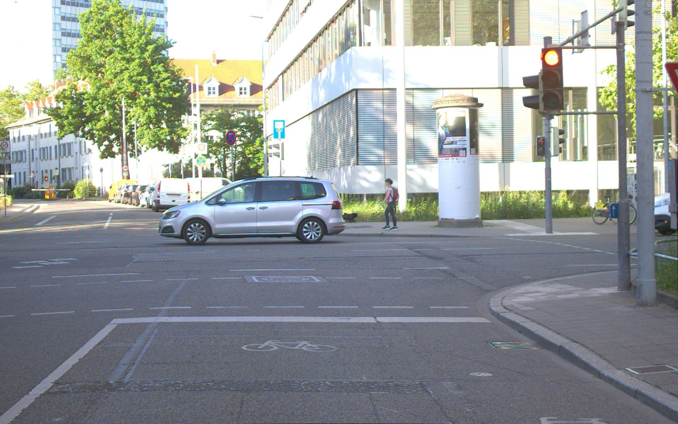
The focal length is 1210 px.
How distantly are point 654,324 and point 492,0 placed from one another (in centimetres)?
4379

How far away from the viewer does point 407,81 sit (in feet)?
162

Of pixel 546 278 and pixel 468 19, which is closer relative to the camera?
pixel 546 278

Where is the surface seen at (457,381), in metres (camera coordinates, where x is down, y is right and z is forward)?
(1.40, 0.98, 9.82)

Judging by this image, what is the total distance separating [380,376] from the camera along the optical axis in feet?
32.5

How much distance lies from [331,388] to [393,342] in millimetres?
2827

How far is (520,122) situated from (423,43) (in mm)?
5204

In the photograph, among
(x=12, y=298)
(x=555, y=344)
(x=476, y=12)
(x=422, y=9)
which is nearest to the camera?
(x=555, y=344)

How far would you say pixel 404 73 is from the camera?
4945 cm

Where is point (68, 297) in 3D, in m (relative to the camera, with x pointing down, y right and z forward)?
(1.25, -3.77, 16.99)

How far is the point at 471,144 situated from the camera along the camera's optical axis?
38512 millimetres

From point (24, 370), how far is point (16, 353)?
1.14 metres

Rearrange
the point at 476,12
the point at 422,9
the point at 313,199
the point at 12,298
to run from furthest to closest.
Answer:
1. the point at 422,9
2. the point at 476,12
3. the point at 313,199
4. the point at 12,298

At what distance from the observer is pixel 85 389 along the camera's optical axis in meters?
9.17

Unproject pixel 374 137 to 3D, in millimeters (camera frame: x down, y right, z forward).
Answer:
(-2837, 1532, 49491)

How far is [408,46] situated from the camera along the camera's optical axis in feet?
149

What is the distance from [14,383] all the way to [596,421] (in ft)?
14.9

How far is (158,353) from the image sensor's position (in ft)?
36.9

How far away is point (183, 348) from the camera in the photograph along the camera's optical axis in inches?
450

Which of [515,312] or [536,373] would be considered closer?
[536,373]

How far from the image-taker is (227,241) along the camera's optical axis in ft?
100

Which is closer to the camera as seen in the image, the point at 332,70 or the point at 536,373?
the point at 536,373

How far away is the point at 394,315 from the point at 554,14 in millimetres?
38036
